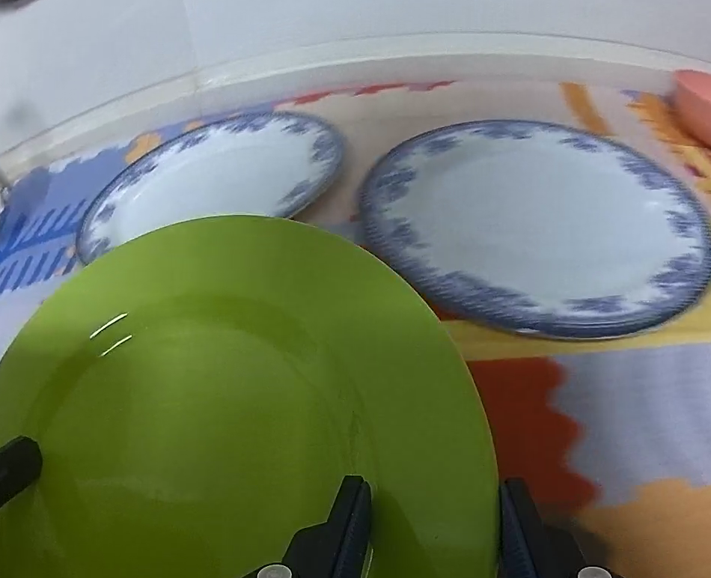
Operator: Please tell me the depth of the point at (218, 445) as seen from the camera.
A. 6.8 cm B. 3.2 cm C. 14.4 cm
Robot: C
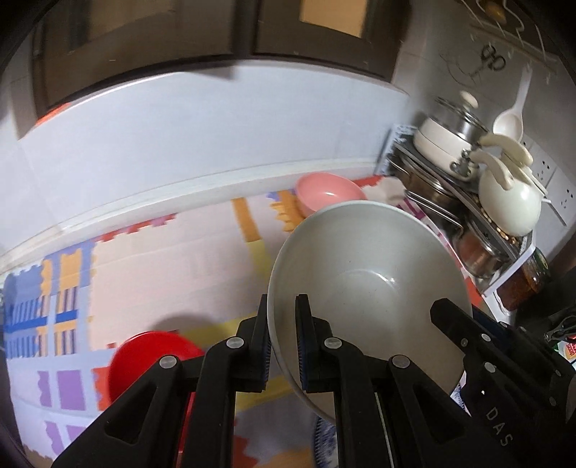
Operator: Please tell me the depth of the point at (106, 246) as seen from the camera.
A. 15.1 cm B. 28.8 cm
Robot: B
